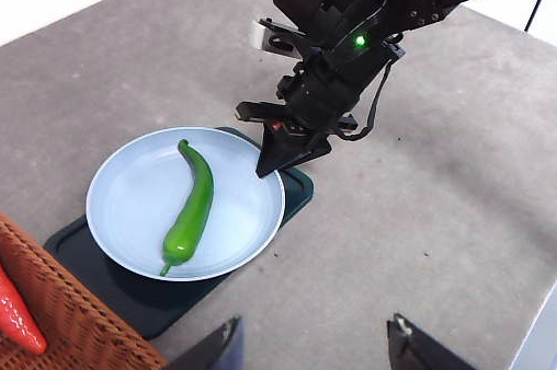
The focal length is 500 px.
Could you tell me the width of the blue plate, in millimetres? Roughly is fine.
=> 205 millimetres
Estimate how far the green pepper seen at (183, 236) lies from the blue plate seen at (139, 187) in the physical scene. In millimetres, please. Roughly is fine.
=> 107 millimetres
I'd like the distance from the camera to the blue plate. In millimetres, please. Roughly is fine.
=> 570 millimetres
